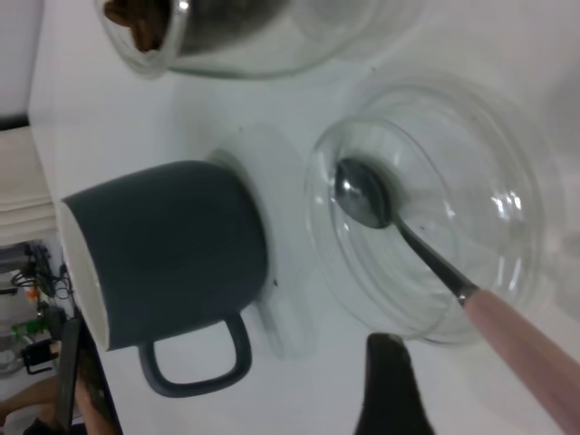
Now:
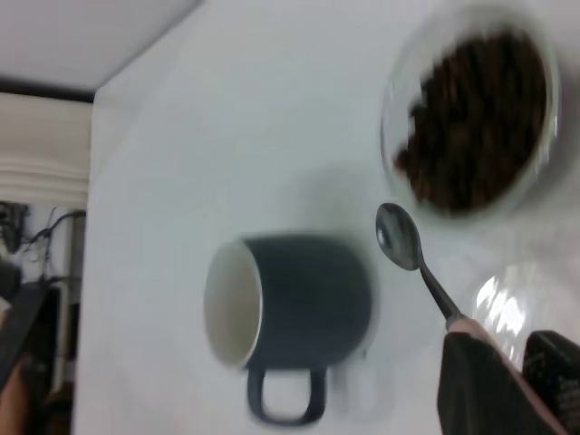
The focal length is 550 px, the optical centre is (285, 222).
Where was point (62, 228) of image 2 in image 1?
hidden
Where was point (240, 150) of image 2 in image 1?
[122, 109]
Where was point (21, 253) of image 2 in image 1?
[56, 294]
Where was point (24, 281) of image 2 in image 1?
[68, 319]
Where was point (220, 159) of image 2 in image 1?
[114, 127]
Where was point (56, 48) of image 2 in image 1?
out of view
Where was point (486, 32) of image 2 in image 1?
out of view
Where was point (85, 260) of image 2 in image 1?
hidden
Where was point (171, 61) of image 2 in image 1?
[54, 46]
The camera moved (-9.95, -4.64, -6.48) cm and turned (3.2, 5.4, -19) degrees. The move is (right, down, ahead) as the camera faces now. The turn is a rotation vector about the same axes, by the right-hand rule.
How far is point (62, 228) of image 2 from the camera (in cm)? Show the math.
Match in image 1: hidden, so can't triangulate
Estimated depth ≈ 130.8 cm
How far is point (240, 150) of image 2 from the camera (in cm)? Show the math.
Match in image 1: (122, 109)
Lens distortion: small
Without the rotation = (122, 109) rotated by (-3.2, -5.4, 19) degrees = (109, 81)
Parallax in x = 109 - 240 = -131 px
Pixels from centre = 109 - 285 = -176 px
Depth = (focal length · move right - pixels from centre · move ahead) / parallax = (550 · (-9.95) - (-176) · (-6.48)) / (-131) = (-5472.5 - 1140.48) / (-131) = -6612.98 / (-131) = 50.5 cm
